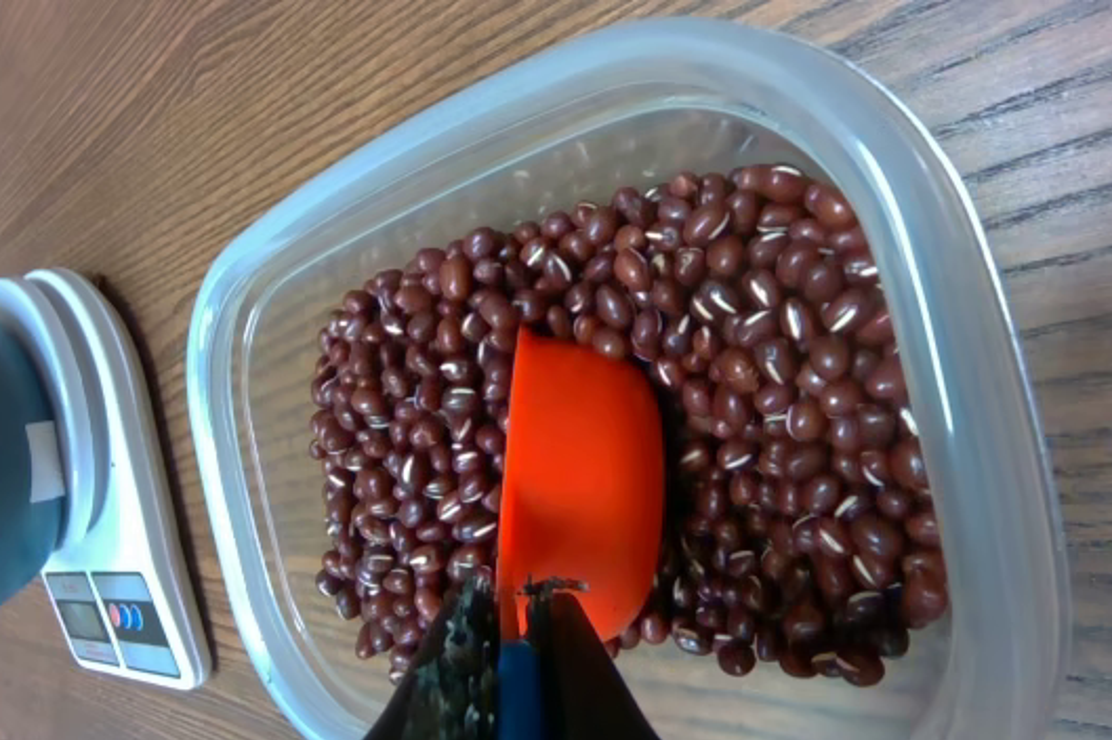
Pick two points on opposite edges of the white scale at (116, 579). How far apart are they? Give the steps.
Real span ≈ 21.6 cm
Edge pixels: (42, 269), (143, 679)
Apparent span = √((143 - 42)² + (679 - 269)²) = 422 px
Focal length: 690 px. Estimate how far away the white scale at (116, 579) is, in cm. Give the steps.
Distance = focal length · real span / apparent span = 690 · 21.6 / 422 = 35.3 cm
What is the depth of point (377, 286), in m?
0.152
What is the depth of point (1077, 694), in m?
0.125
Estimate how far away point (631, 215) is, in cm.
12.5
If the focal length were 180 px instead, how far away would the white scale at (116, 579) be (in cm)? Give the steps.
Distance = focal length · real span / apparent span = 180 · 21.6 / 422 = 9.2 cm
